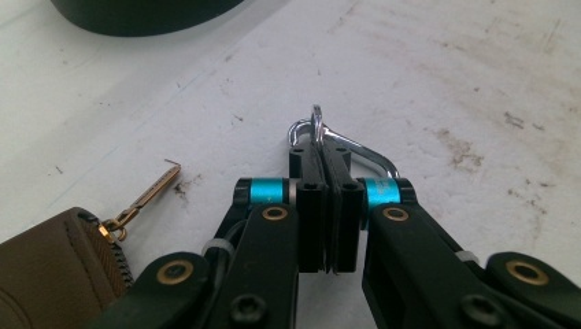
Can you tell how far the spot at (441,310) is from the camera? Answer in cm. around 4.6 centimetres
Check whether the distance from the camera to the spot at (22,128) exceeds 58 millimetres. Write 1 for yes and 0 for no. 1
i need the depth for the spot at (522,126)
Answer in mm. around 128 millimetres
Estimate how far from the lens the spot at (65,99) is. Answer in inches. around 5.9 inches
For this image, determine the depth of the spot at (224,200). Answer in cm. around 12.0 centimetres
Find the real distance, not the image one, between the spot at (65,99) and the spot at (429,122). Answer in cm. around 17.9 centimetres
